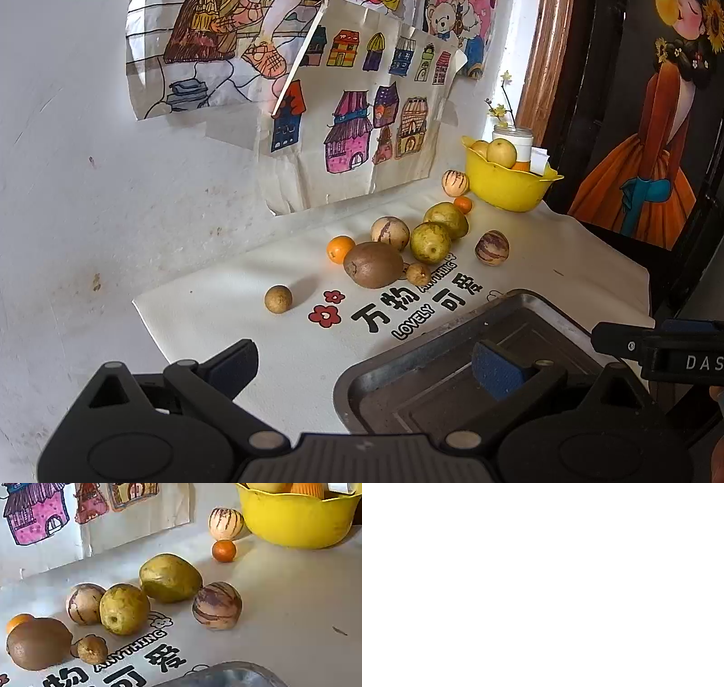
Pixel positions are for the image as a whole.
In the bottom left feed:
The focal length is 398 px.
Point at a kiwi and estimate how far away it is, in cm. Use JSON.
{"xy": [39, 643], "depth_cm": 35.6}
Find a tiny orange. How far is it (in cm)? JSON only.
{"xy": [224, 550], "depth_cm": 53.0}
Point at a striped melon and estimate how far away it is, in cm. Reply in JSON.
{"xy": [224, 522], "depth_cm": 56.9}
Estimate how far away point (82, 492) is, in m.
0.459
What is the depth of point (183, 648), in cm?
39.9
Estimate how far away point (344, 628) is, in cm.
40.8
